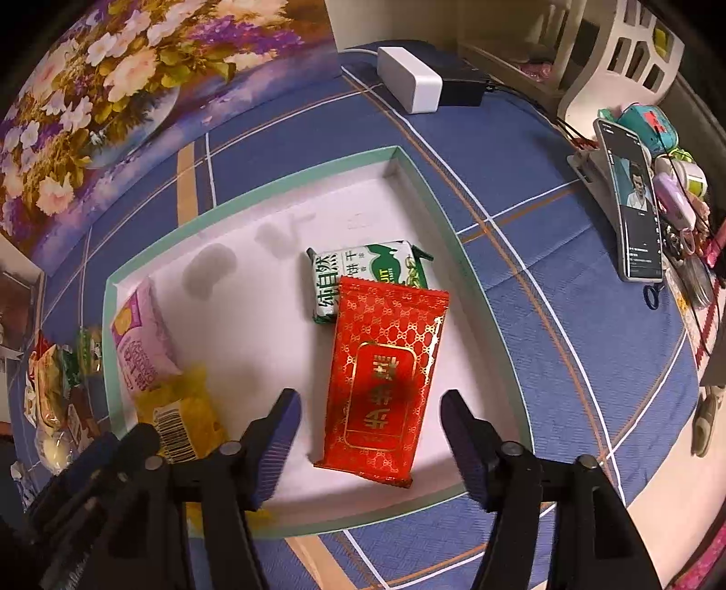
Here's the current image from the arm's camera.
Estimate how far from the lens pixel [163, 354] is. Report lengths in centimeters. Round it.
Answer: Somewhere near 16 centimeters.
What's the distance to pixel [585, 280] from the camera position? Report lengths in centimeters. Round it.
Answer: Estimated at 18 centimeters.
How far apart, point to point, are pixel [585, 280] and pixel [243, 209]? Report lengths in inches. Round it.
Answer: I get 11 inches.
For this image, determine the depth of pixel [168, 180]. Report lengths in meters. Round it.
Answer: Pixel [168, 180] sits about 0.24 meters away.
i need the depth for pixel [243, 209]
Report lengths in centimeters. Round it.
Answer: Looks like 19 centimeters.
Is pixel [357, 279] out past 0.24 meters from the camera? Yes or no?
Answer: no
